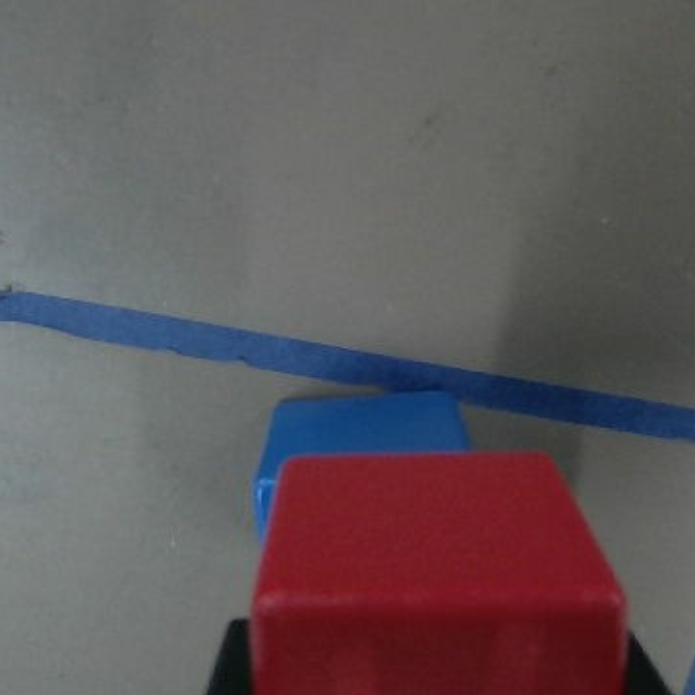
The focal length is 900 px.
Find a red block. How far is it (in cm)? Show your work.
Pixel: (440, 630)
Edges: (252, 629), (624, 629)
Apparent size = 624 - 252 = 372 px
Physical size ≈ 5.0 cm
Distance = focal length × physical size / apparent size = 900 × 5.0 / 372 = 12.1 cm
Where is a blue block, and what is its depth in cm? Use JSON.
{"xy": [401, 423], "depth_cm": 21.9}
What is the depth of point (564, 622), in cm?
12.0
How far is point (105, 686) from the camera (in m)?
0.265
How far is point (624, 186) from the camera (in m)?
0.226
